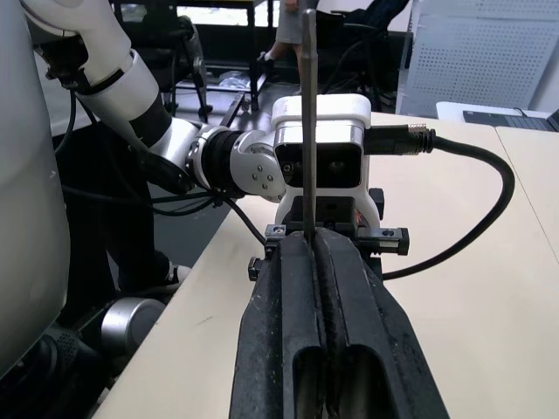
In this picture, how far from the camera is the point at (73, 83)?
Estimated at 28.4 cm.

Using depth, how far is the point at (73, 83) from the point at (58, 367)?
Around 28.6 cm, point to point.

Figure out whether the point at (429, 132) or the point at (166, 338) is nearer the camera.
It's the point at (429, 132).

